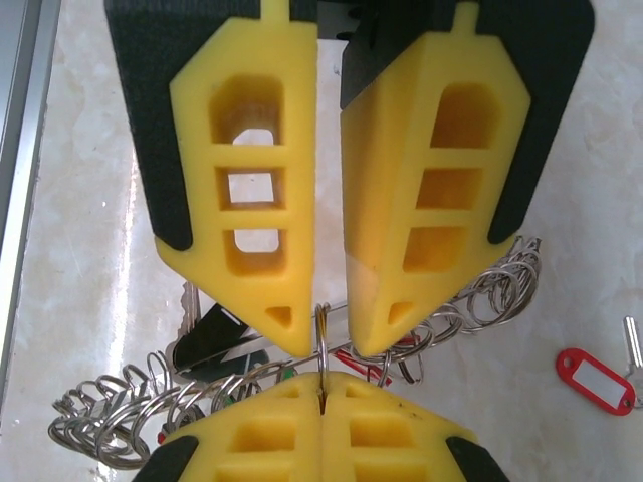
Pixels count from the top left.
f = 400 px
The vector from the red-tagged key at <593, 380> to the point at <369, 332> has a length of 9 inches.
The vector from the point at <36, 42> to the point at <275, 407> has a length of 11 inches.
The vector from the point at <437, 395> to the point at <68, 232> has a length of 9 inches.
